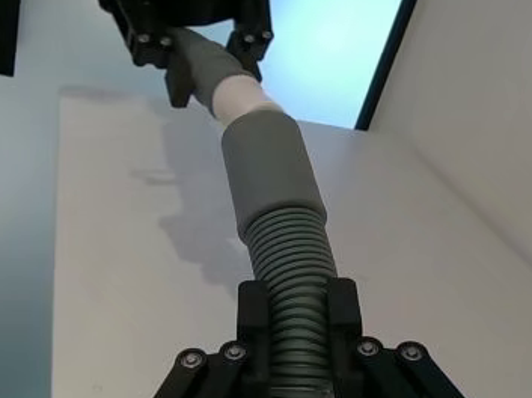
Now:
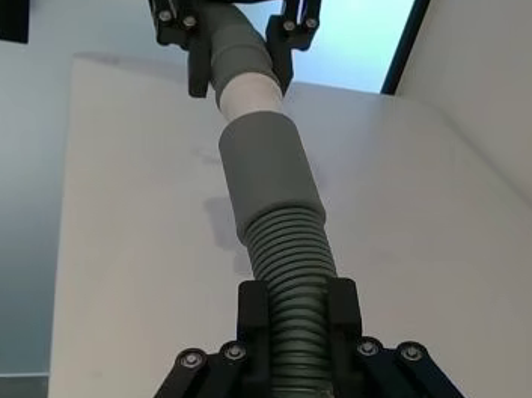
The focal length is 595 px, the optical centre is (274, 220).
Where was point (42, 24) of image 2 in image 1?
[29, 59]
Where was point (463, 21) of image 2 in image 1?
[433, 61]
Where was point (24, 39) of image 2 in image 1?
[11, 72]
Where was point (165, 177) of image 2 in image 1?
[152, 203]
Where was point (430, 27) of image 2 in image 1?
[402, 67]
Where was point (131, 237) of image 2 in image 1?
[122, 259]
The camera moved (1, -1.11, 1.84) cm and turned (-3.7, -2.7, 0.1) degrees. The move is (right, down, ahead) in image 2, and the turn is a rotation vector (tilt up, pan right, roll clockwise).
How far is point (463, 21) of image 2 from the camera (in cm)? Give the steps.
Match in image 1: (433, 61)
Lens distortion: small
With the camera's turn undone = (433, 61) rotated by (3.7, 2.7, -0.1) degrees = (467, 16)
Disparity in y = 16 − 21 = -5 px, too small to triangulate
Depth ≈ 76.6 cm
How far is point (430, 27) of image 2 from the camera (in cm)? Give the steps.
Match in image 1: (402, 67)
Lens distortion: small
With the camera's turn undone = (402, 67) rotated by (3.7, 2.7, -0.1) degrees = (434, 23)
Disparity in x = 434 − 430 = 4 px, too small to triangulate
Depth ≈ 84.6 cm
